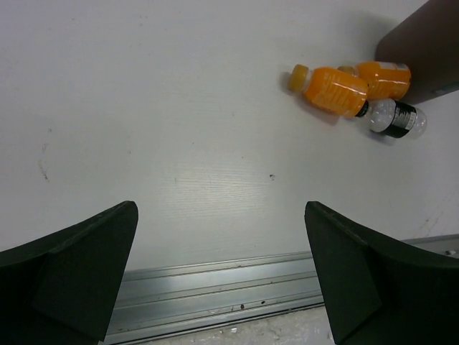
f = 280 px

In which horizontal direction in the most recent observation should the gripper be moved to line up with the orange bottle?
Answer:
right
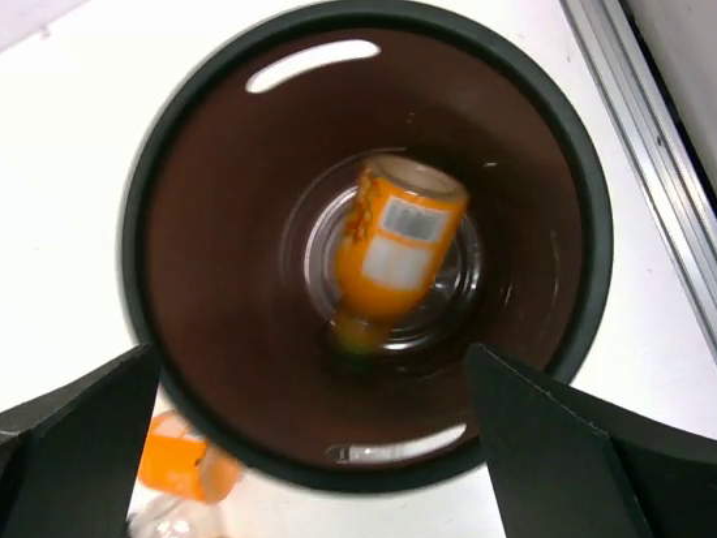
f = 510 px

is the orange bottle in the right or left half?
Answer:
left
